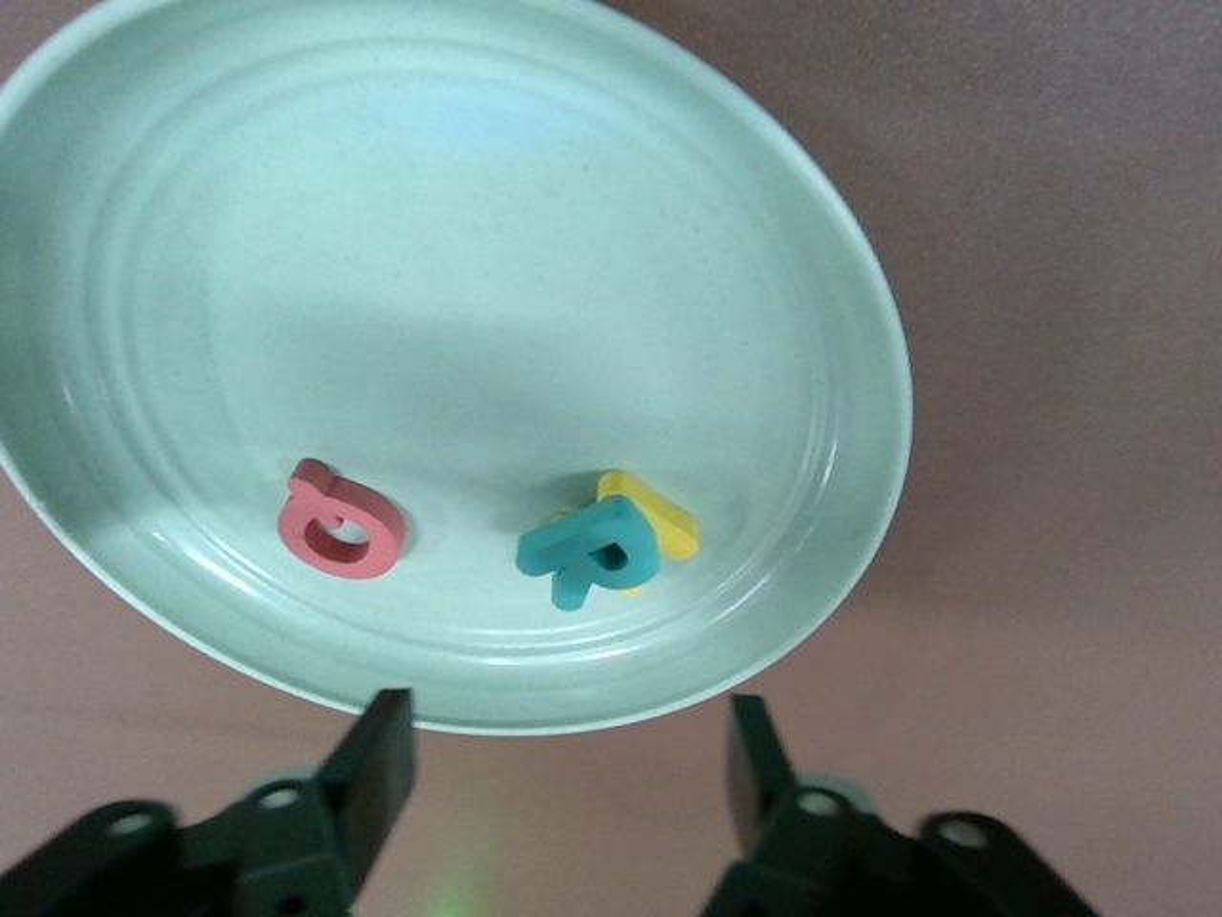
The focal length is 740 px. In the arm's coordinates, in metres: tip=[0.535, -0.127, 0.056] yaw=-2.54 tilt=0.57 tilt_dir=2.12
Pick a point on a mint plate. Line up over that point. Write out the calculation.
Mint plate: pixel (230, 230)
Where the gripper would land: (581, 601)
Gap right in the picture ≈ -0.070 m
Gap up in the picture ≈ 0.096 m
Picture right, in the arm's axes = (cos(yaw), sin(yaw)) = (cos(-2.54), sin(-2.54)) = (-0.824, -0.566)
Picture up, in the arm's axes = (-sin(yaw), cos(yaw)) = (0.566, -0.824)
Move = gap right × picture right + gap up × picture up = -0.070 × (-0.824, -0.566) + 0.096 × (0.566, -0.824) = (0.112, -0.039) m
New position = tip + move = (0.535, -0.127) + (0.112, -0.039) = (0.647, -0.166) m
Distance to move = √(0.112² + (-0.039)²) = 0.119 m
Lined up before the move (within 0.02 m)? 0.119 ≥ 0.02, so no
